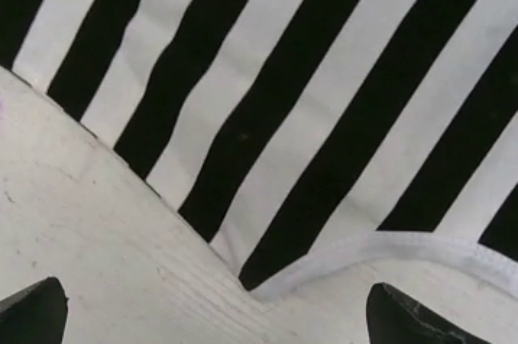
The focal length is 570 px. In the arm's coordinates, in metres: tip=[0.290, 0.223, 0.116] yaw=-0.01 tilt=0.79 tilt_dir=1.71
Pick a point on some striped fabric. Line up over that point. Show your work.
Striped fabric: pixel (332, 65)
Spot straight below the gripper: (257, 248)
Gap right in the picture ≈ 0.029 m
Gap up in the picture ≈ 0.077 m
Picture right, in the arm's axes = (cos(yaw), sin(yaw)) = (cos(-0.01), sin(-0.01)) = (1.000, -0.010)
Picture up, in the arm's axes = (-sin(yaw), cos(yaw)) = (0.010, 1.000)
Move = gap right × picture right + gap up × picture up = 0.029 × (1.000, -0.010) + 0.077 × (0.010, 1.000) = (0.030, 0.077) m
Goal = tip + move = (0.290, 0.223) + (0.030, 0.077) = (0.320, 0.300) m
Length of the move = √(0.030² + 0.077²) = 0.083 m
Lined up before the move (within 0.02 m)? 0.083 ≥ 0.02, so no
